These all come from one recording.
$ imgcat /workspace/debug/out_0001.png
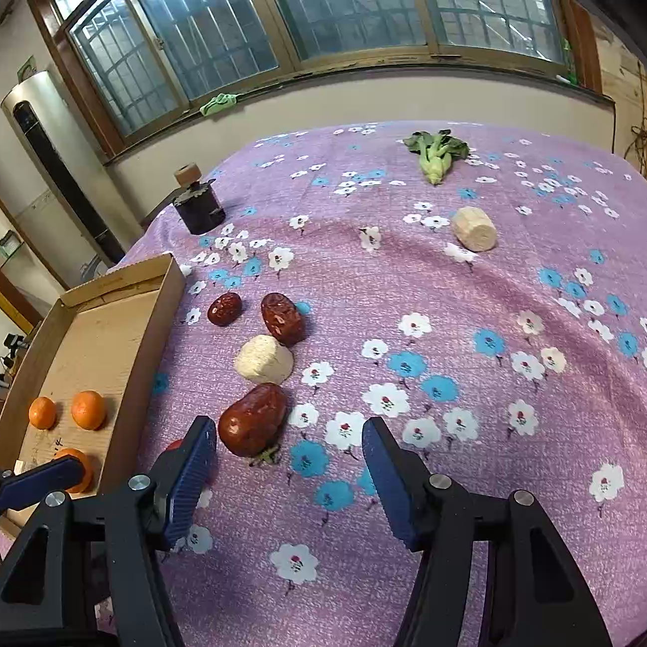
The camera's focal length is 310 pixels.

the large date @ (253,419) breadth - 47 mm
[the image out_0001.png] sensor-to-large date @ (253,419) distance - 165 mm
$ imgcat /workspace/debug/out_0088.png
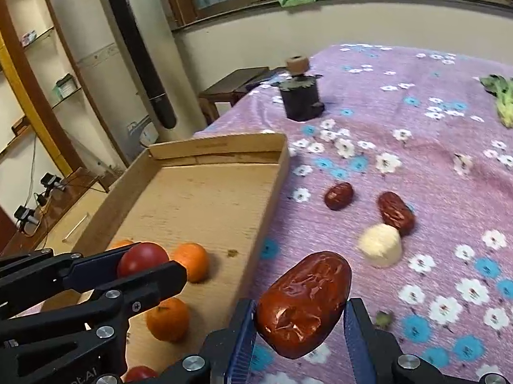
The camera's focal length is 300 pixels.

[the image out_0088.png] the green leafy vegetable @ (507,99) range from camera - 334 mm
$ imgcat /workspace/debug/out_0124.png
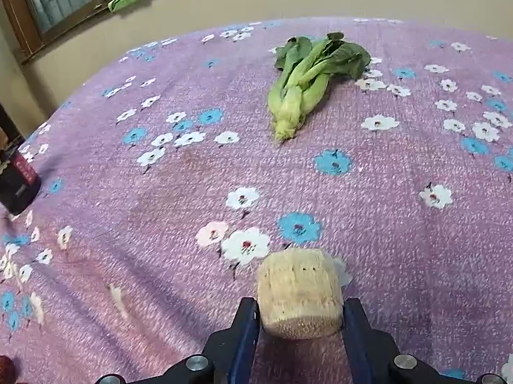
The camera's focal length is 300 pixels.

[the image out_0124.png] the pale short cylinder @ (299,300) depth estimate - 106 mm
